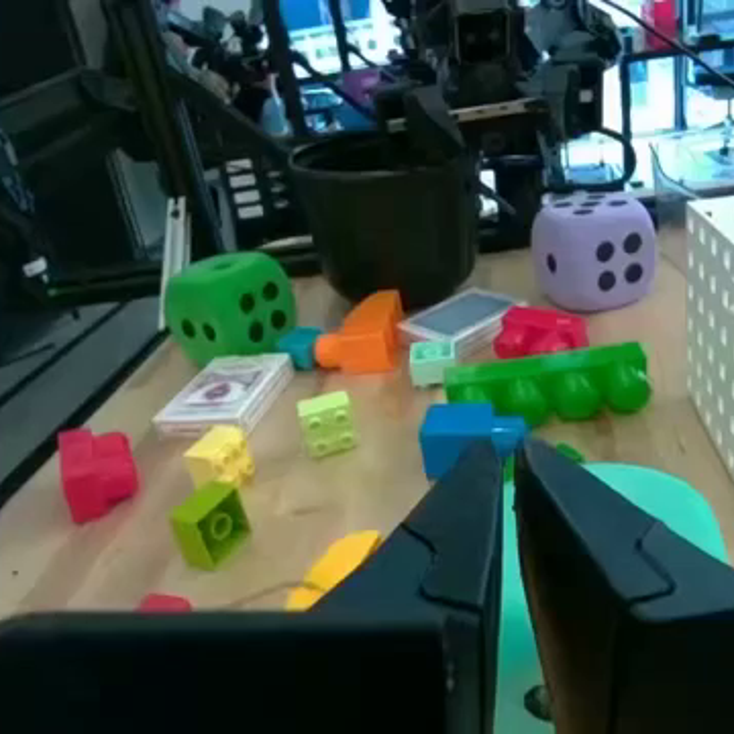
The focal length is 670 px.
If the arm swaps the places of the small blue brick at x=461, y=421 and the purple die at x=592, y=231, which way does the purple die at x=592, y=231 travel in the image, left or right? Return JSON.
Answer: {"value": "left"}
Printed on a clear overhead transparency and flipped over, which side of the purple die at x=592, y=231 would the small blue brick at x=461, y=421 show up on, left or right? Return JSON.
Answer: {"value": "right"}
